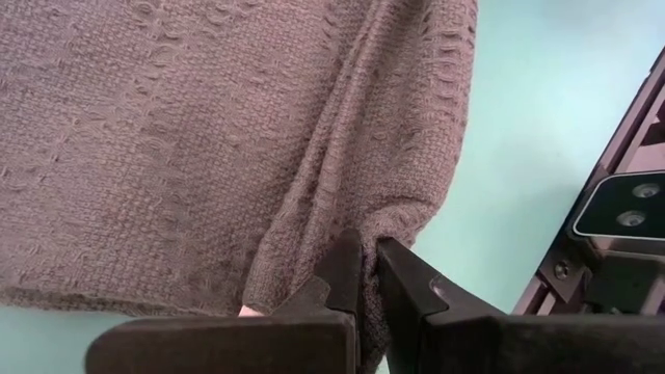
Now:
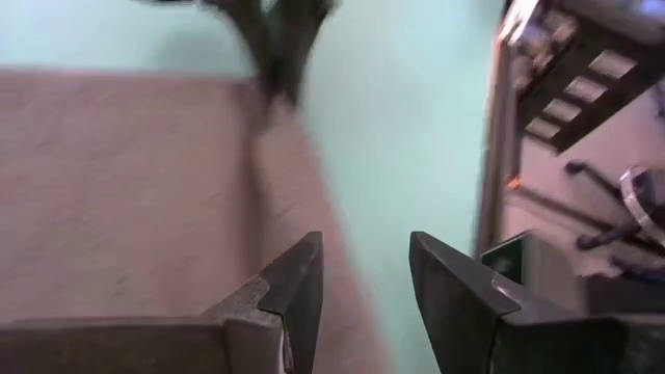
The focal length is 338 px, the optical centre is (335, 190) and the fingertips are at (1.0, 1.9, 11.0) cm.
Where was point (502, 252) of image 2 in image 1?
[644, 180]
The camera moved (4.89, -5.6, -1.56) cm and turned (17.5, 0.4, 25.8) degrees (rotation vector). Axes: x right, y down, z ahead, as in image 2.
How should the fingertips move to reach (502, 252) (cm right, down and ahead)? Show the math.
Same point in image 1: (644, 180)
Lens distortion: small
Corrected for the turn = (644, 180) rotated by (-17.5, -0.4, -25.8) degrees = (621, 149)
Parallax in x = 621 - 502 = 119 px
Pixels from centre = 621 - 335 = 286 px
Depth = (focal length * move right - pixels from centre * move ahead) / parallax = (338 * 4.89 - 286 * (-1.56)) / 119 = (1652.82 - (-446.16)) / 119 = 2098.98 / 119 = 17.6 cm
Right of the camera = (x - centre x) * depth / focal length = (502 - 335) * 17.6 / 338 = 8.7 cm
Down from the camera = (y - centre y) * depth / focal length = (252 - 190) * 17.6 / 338 = 3.2 cm
From the fingertips = (right, down, depth) - fingertips = (8.7, 3.2, 17.6) - (1.0, 1.9, 11.0) = (7.7, 1.3, 6.6) cm
Between the fingers? no
